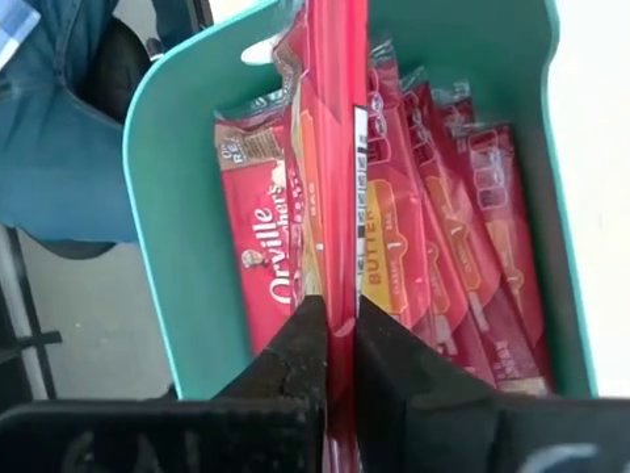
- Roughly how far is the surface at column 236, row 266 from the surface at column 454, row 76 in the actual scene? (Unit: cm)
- 15.9 centimeters.
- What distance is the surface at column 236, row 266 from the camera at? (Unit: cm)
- 24.4 centimeters.
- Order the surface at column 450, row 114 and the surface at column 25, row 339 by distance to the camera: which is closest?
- The surface at column 450, row 114.
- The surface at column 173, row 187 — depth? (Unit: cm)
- 21.8 centimeters.
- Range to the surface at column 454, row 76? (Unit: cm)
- 23.5 centimeters.
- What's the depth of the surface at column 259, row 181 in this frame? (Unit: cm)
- 22.5 centimeters.
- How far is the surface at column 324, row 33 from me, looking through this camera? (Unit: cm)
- 8.6 centimeters.
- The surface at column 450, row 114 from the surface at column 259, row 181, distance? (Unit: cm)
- 10.9 centimeters.
